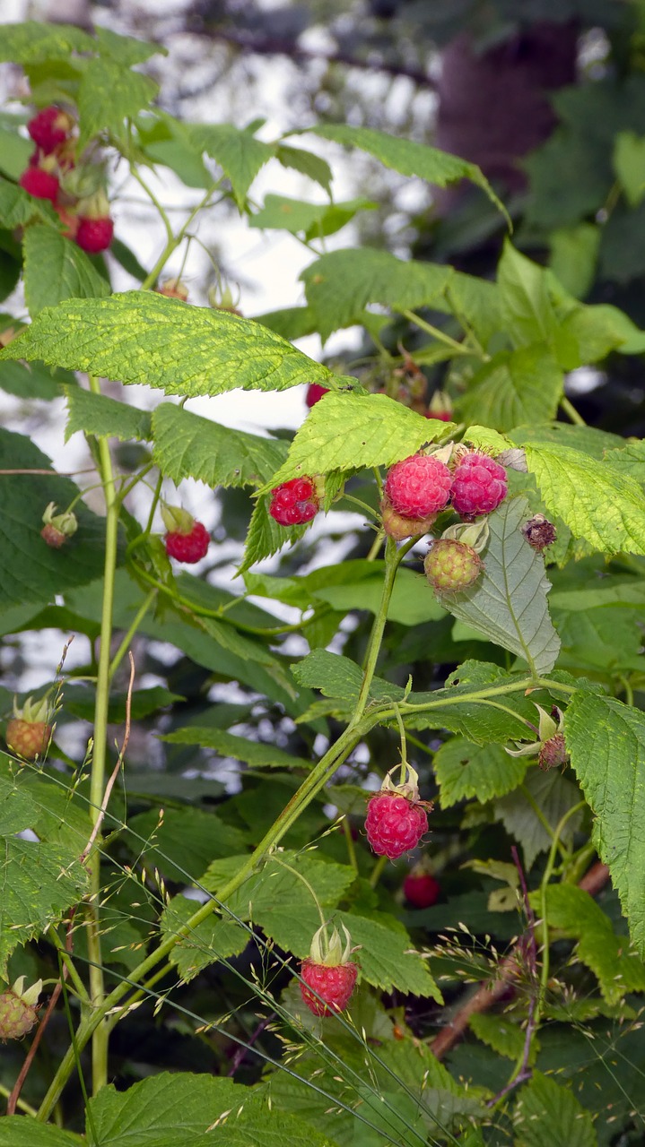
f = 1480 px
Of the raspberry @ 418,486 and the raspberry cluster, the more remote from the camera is the raspberry cluster.
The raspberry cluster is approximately 25 mm in width.
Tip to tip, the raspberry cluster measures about 52 mm.
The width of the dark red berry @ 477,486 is 14 mm.
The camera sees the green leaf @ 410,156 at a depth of 502 mm.
